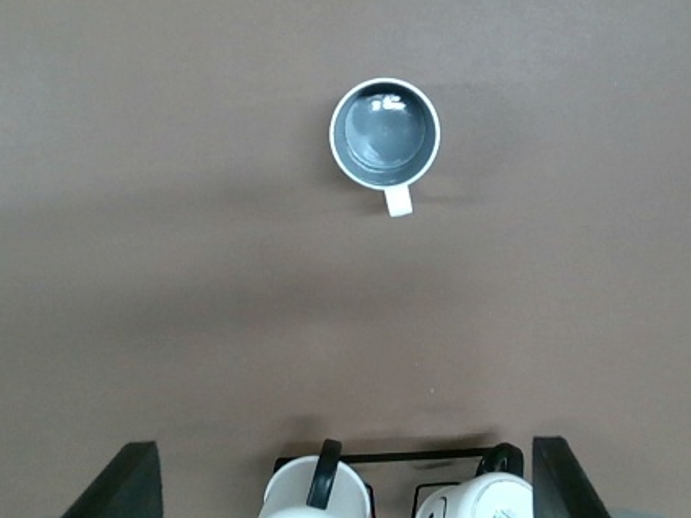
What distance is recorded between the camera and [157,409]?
2.113ft

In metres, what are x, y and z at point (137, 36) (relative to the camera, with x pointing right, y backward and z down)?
(-0.182, -0.554, -0.196)

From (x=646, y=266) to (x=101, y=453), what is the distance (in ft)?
1.85

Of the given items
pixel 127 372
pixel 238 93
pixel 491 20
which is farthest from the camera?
pixel 127 372

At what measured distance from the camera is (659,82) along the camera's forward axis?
526mm

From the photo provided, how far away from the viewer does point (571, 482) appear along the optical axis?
12.5cm

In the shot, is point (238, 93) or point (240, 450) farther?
point (240, 450)

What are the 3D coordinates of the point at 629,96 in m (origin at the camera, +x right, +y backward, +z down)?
(0.250, -0.531, -0.143)

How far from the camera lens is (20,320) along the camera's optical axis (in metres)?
0.63

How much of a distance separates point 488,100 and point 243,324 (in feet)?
1.01

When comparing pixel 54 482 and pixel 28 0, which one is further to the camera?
pixel 54 482

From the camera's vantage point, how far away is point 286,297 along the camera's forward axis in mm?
604

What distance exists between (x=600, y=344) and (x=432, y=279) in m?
0.17

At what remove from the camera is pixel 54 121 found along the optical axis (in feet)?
1.90

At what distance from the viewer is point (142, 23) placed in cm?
55.1

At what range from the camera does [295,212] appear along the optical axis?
583 mm

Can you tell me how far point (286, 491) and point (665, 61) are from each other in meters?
0.49

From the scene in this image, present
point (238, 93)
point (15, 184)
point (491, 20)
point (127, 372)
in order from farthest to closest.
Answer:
point (127, 372)
point (15, 184)
point (238, 93)
point (491, 20)

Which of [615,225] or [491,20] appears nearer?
[491,20]

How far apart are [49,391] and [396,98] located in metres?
0.44

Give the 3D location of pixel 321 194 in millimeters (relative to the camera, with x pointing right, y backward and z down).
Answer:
(-21, -577, -59)

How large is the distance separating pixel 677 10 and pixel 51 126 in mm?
563

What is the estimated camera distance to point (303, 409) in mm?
631
